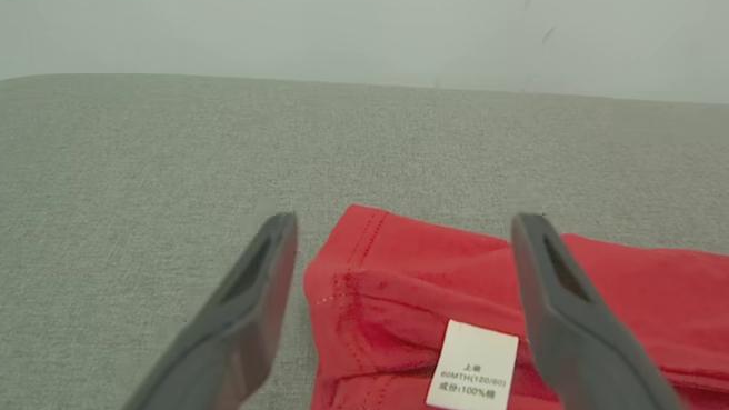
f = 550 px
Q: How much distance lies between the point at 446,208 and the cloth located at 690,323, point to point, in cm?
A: 12.3 centimeters
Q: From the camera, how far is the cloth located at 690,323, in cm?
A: 21.4 centimeters
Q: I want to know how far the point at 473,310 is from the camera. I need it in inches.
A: 7.7 inches
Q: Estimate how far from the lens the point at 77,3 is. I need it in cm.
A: 54.9 centimeters
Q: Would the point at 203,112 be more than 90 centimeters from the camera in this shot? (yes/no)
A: No
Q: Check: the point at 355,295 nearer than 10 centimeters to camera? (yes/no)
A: No
